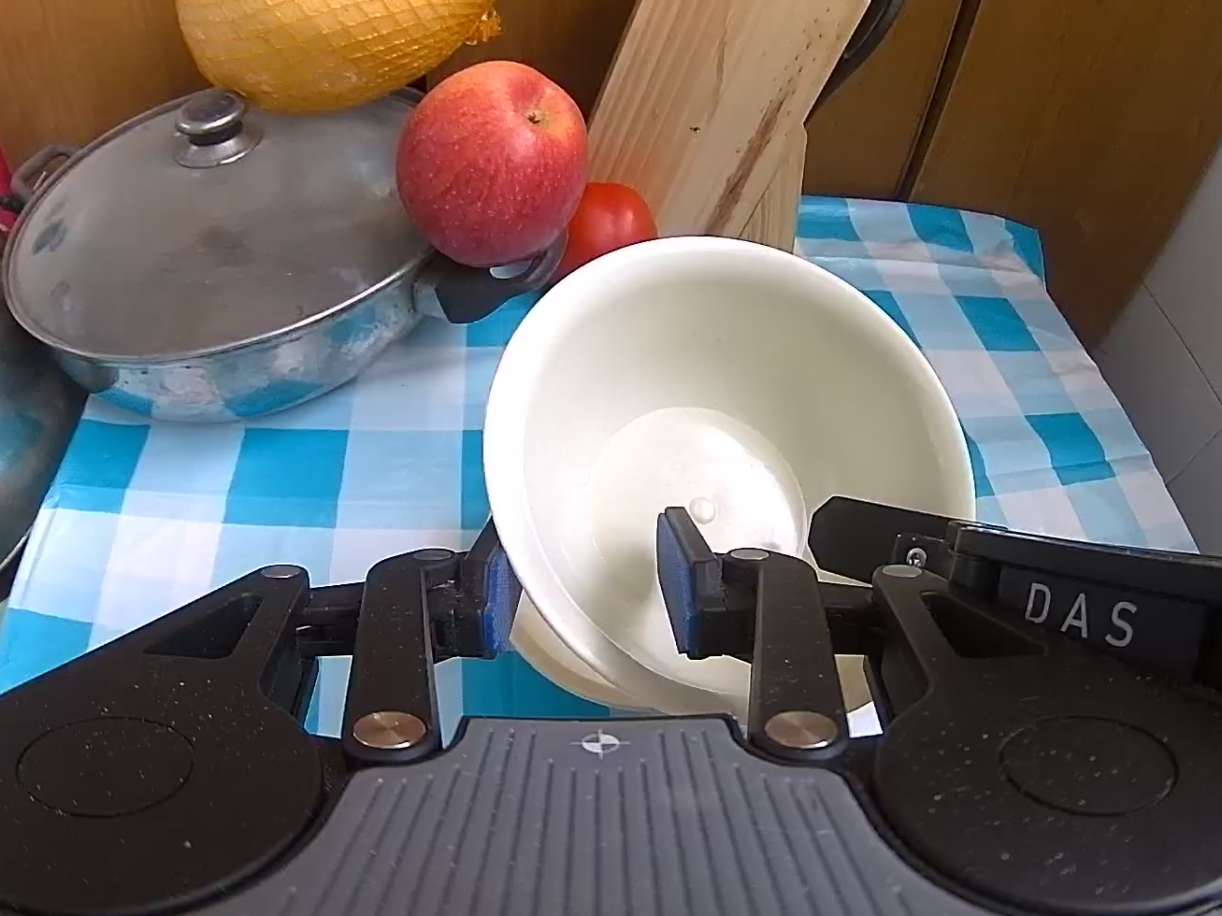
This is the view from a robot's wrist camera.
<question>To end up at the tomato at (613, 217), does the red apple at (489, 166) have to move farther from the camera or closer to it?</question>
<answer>farther</answer>
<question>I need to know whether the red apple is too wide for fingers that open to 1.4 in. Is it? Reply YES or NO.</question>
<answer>YES</answer>
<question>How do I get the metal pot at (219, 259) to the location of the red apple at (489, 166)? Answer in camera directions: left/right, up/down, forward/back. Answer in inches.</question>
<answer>right 4.8, up 1.2 and back 0.3</answer>
